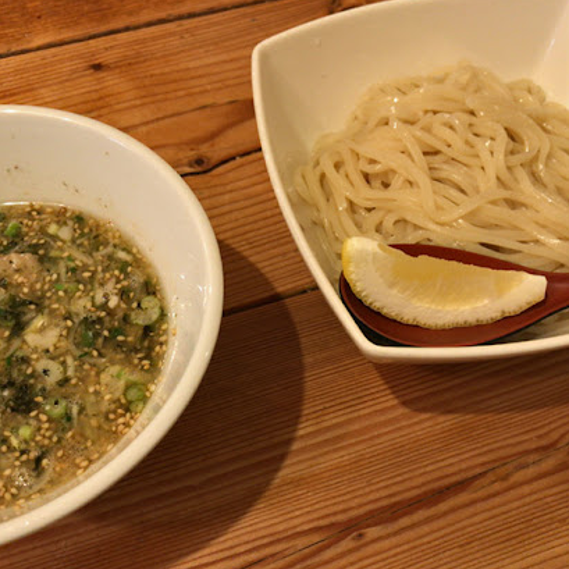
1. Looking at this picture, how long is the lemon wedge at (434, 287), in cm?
6.7 cm
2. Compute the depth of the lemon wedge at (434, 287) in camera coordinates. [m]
0.314 m
